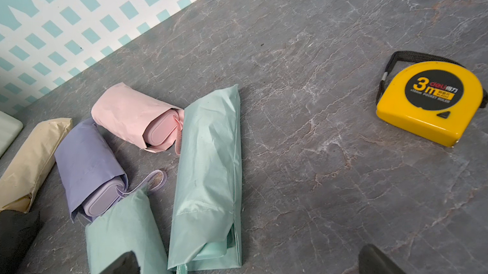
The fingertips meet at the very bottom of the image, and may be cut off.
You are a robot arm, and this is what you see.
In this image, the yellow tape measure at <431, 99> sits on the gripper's right.
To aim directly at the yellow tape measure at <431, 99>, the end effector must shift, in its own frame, up.
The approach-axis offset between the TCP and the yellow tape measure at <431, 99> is 100 millimeters.
